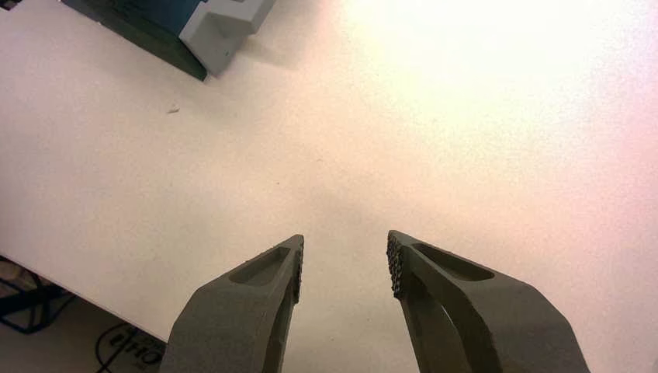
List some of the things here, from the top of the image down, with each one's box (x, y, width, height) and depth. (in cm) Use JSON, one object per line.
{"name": "gray plastic block", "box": [178, 0, 96, 75], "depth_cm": 30.2}
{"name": "black metal frame", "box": [0, 271, 76, 63], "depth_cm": 56.1}

